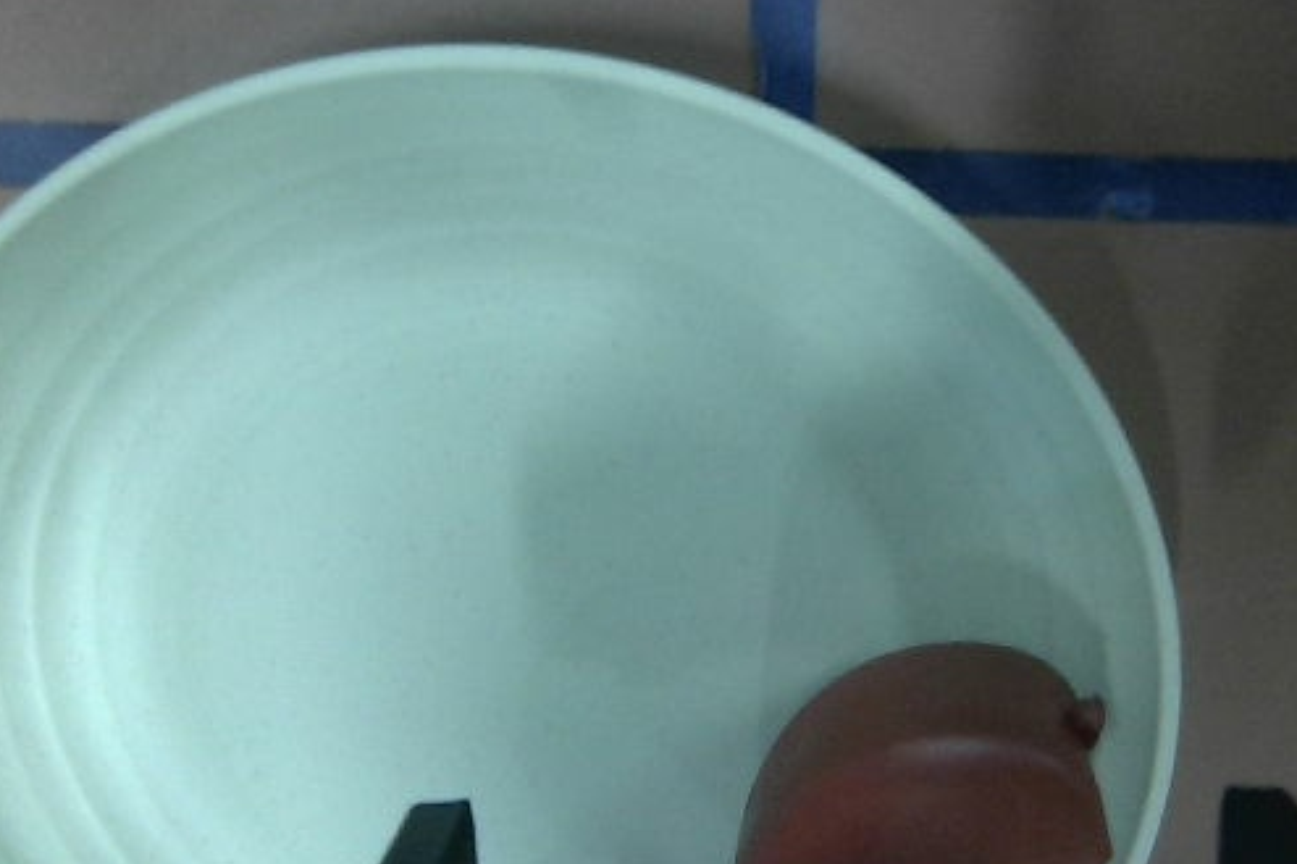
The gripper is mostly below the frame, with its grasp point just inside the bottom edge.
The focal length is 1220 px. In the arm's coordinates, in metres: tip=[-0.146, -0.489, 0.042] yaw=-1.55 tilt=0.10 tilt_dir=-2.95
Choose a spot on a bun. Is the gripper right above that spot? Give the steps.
Bun: at (928, 831)
Going straight down, the gripper lands at: (830, 772)
Gap right in the picture ≈ 0.013 m
Gap up in the picture ≈ -0.005 m
Picture right, in the arm's axes = (cos(yaw), sin(yaw)) = (cos(-1.55), sin(-1.55)) = (0.021, -1.000)
Picture up, in the arm's axes = (-sin(yaw), cos(yaw)) = (1.000, 0.021)
Move = gap right × picture right + gap up × picture up = 0.013 × (0.021, -1.000) + (-0.005) × (1.000, 0.021) = (-0.005, -0.013) m
Goal = tip + move = (-0.146, -0.489) + (-0.005, -0.013) = (-0.151, -0.502) m
Length of the move = √((-0.005)² + (-0.013)²) = 0.014 m
Lined up (within 0.02 m)? 0.014 < 0.02, so yes
